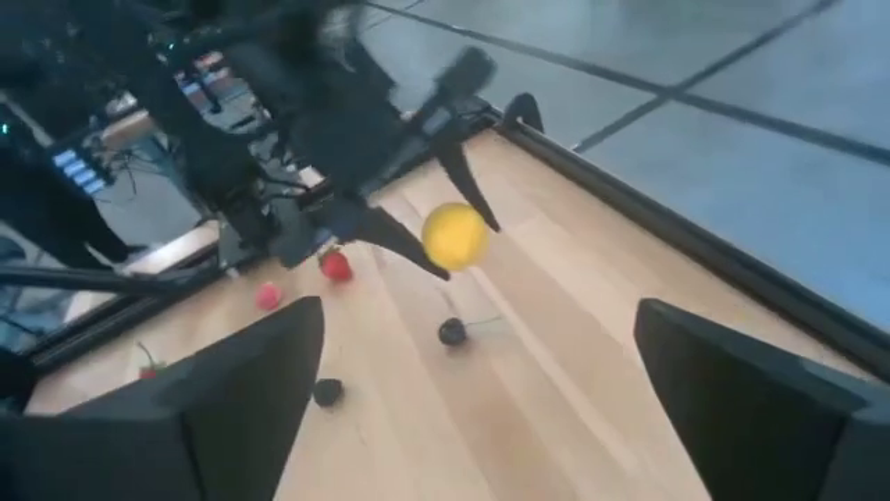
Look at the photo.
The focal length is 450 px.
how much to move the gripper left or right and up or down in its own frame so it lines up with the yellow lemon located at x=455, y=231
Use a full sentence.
The alignment correction needed for the yellow lemon located at x=455, y=231 in the end effector's frame is 0.6 cm to the left and 3.6 cm down.
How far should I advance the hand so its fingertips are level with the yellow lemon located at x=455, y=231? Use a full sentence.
Along where the gripper points, the separation between its tips and the yellow lemon located at x=455, y=231 is 18.0 cm.
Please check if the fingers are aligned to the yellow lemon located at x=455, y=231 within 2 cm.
No
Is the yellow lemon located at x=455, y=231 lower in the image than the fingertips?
No.
